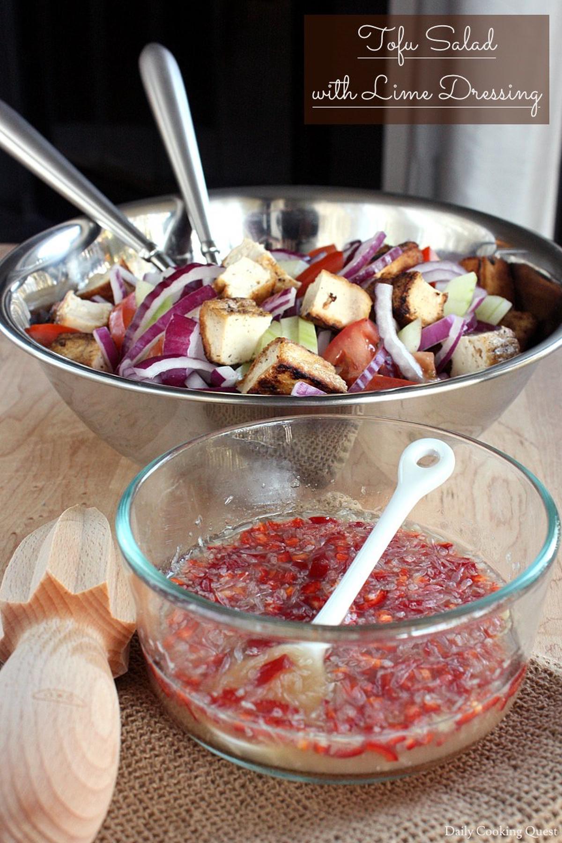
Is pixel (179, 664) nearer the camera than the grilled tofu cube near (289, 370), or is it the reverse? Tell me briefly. pixel (179, 664)
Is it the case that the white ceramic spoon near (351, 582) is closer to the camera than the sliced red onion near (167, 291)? Yes
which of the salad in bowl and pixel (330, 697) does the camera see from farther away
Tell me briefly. Looks like the salad in bowl.
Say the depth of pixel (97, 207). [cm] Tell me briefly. Roughly 64.7 cm.
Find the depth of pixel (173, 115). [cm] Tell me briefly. Close to 68.1 cm.
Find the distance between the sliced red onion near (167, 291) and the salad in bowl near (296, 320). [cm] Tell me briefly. Estimated: 5.8 cm.
